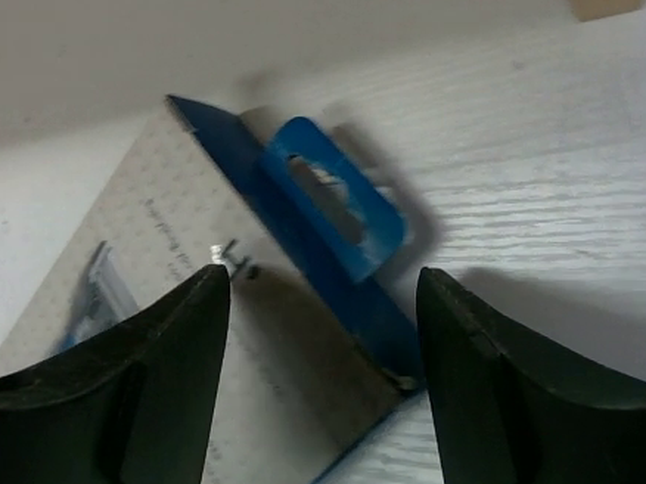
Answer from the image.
How far does the camera sit from the box at (x=282, y=354)? A rough figure will do.
Answer: 15 centimeters
What's the distance from my viewpoint to point (x=556, y=161)? A rough figure will do.
Answer: 15 centimeters
From the camera, how far is point (x=493, y=14)? A rough figure will do.
Answer: 16 centimeters
distance from camera to point (x=634, y=18)? A rough figure will do.
Answer: 14 centimeters
Find the real distance, not the image one, between point (x=251, y=468) and the box at (x=282, y=354). A rough figure will do.
Answer: 3 centimeters
Report the depth value at point (x=450, y=83). A rough figure will do.
Answer: 16 centimeters
Depth order question: does point (x=412, y=19) come after point (x=59, y=300) going away from the camera? (Y/N)
Answer: N
What's the camera depth reading for point (x=251, y=468)? A rough figure will do.
Answer: 16 centimeters
